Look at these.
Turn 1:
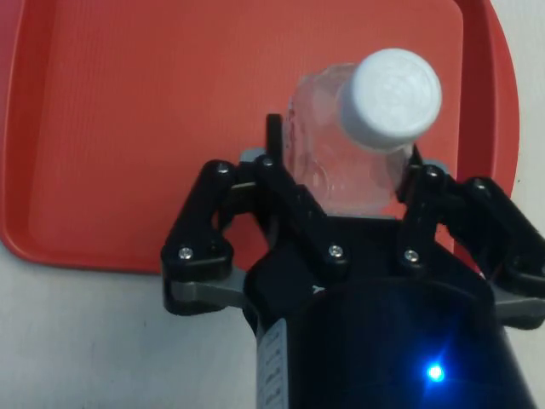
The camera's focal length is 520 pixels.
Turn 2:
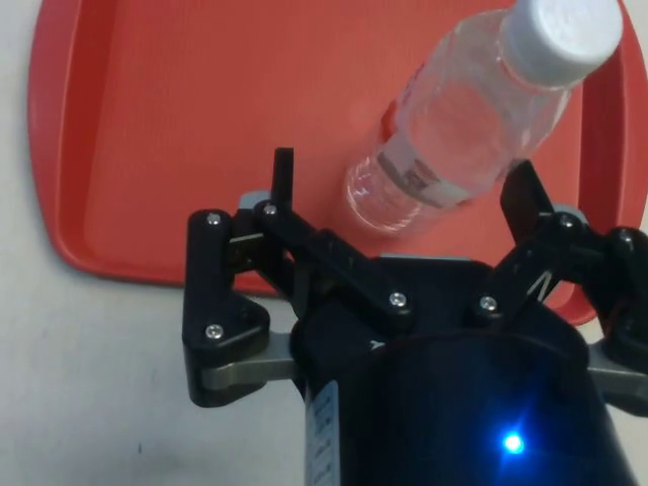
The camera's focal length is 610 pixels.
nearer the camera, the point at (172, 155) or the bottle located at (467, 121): the bottle located at (467, 121)
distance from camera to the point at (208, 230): 0.170 m
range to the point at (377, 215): 0.353 m
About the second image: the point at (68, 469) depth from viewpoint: 0.350 m
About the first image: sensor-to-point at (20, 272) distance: 0.354 m
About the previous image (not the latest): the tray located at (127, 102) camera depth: 0.376 m
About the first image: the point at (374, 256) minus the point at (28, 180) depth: -0.215 m
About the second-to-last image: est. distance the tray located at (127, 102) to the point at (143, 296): 0.139 m
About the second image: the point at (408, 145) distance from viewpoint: 0.251 m
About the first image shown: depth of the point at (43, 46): 0.362 m
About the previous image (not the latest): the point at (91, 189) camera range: 0.365 m
